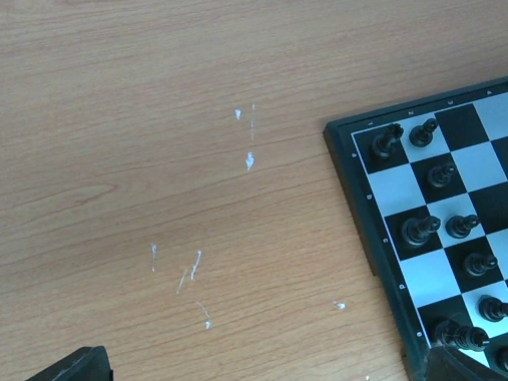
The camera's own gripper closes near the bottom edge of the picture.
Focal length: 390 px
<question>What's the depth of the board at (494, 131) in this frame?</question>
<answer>It's 281 mm away.</answer>
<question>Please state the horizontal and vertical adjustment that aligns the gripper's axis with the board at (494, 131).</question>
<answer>Approximately 164 mm to the right and 17 mm up.</answer>
